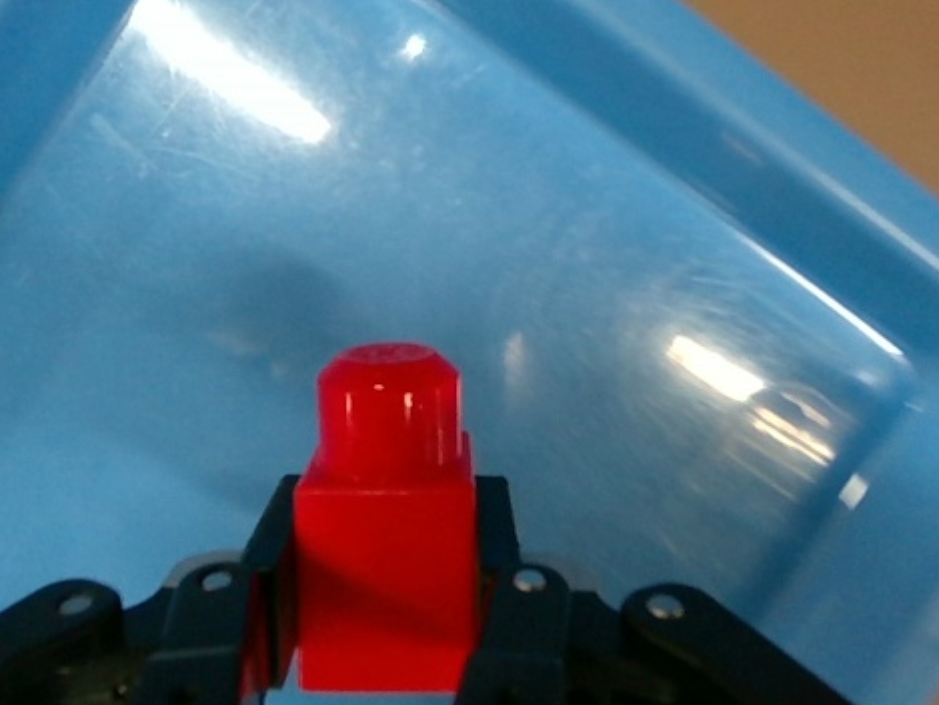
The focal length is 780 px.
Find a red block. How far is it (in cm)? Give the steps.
Location: (387, 555)
Edges: (295, 517), (473, 517)
Span in pixels = 473 - 295 = 178 px
Real span ≈ 3.0 cm
Distance = focal length * real span / span in pixels = 780 * 3.0 / 178 = 13.1 cm
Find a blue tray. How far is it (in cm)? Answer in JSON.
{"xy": [255, 85], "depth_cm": 17.9}
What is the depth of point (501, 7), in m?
0.168
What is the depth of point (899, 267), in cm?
17.1
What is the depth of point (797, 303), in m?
0.197
